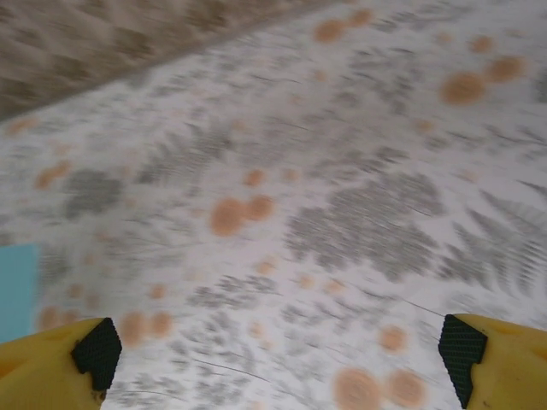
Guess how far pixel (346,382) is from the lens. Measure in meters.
About 0.288 meters
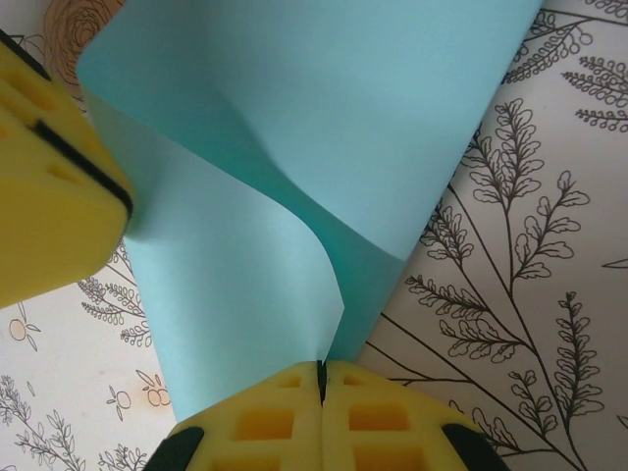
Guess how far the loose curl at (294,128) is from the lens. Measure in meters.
About 0.089 meters
